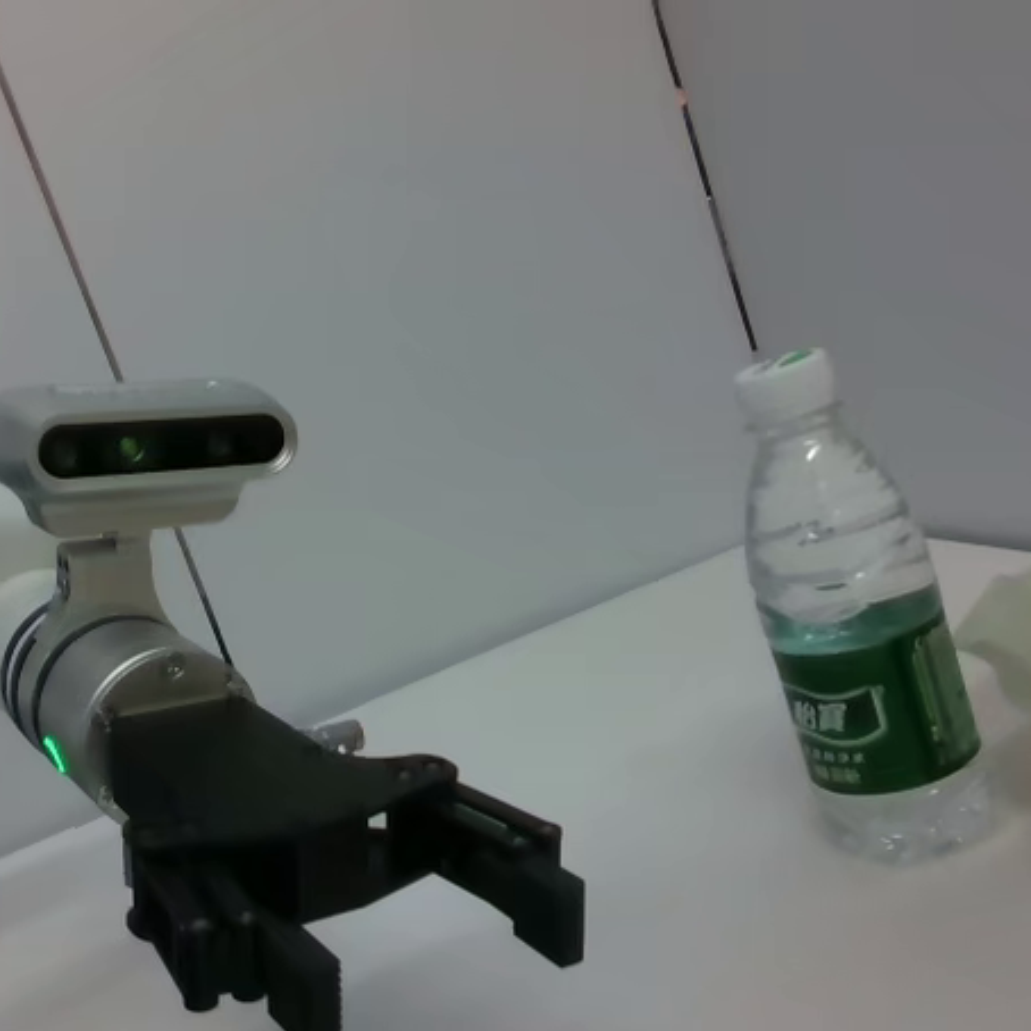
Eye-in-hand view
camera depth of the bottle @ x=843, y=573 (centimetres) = 45.8
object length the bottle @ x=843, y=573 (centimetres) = 18.3
